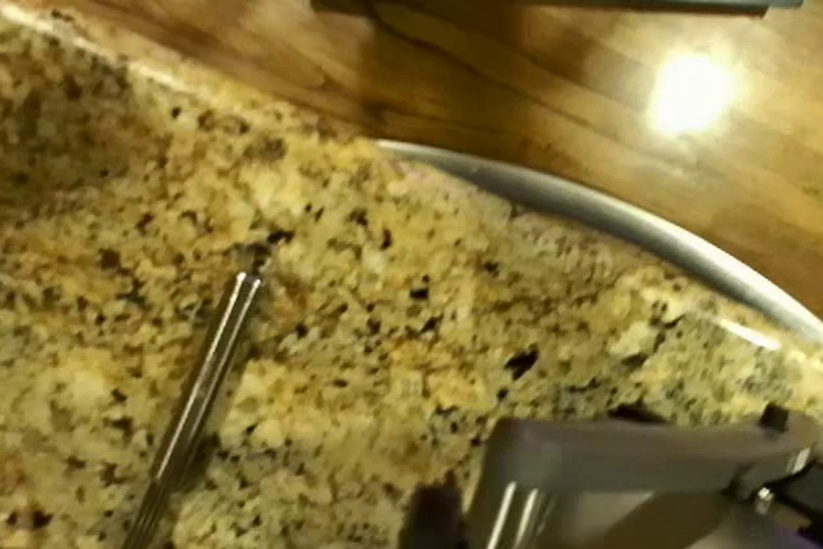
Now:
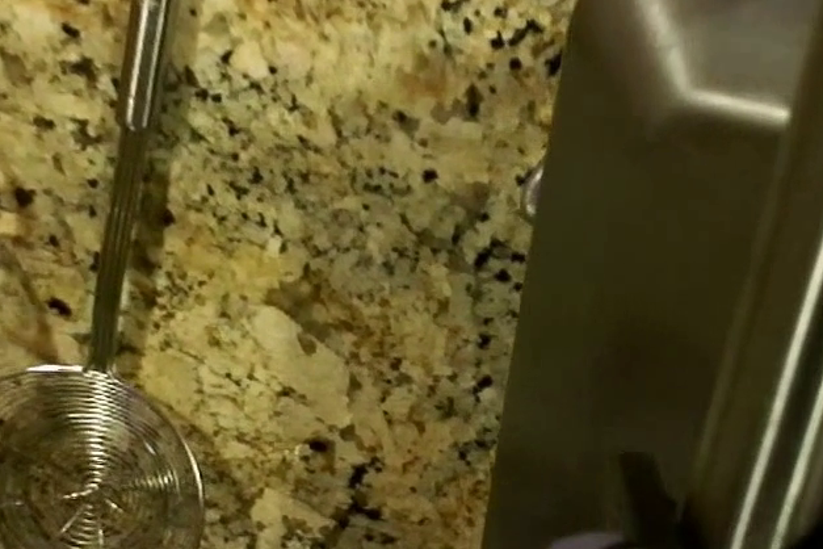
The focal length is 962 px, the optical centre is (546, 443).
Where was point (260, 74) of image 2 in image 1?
[276, 444]
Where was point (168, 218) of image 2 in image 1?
[170, 547]
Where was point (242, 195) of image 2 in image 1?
[240, 534]
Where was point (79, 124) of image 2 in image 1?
[108, 466]
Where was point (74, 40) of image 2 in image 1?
[120, 402]
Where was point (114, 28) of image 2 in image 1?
[158, 398]
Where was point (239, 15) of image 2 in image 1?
[268, 399]
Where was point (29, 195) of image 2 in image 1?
[46, 518]
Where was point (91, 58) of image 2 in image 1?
[132, 417]
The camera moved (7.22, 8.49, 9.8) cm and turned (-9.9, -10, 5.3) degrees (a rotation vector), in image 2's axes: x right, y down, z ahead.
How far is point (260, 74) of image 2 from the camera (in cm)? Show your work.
Same point in image 1: (276, 444)
Lens distortion: small
Corrected for the turn = (276, 444) rotated by (9.9, 10, -5.3) degrees = (442, 296)
Disparity in y = 296 - 74 = 222 px
Pixels from centre = 296 - 443 = -147 px
Depth = (focal length * move down - pixels from centre * move ahead) / disparity = (962 * 8.49 - (-147) * 9.8) / 222 = (8167.38 - (-1440.6)) / 222 = 9607.98 / 222 = 43.3 cm
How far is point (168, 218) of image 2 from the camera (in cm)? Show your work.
Same point in image 1: (170, 547)
Lens distortion: small
Corrected for the turn = (170, 547) rotated by (9.9, 10, -5.3) degrees = (358, 404)
Disparity in x = 358 - 168 = 190 px
Pixels from centre = 358 - 546 = -188 px
Depth = (focal length * move right - pixels from centre * move ahead) / disparity = (962 * 7.22 - (-188) * 9.8) / 190 = (6945.64 - (-1842.4)) / 190 = 8788.04 / 190 = 46.3 cm
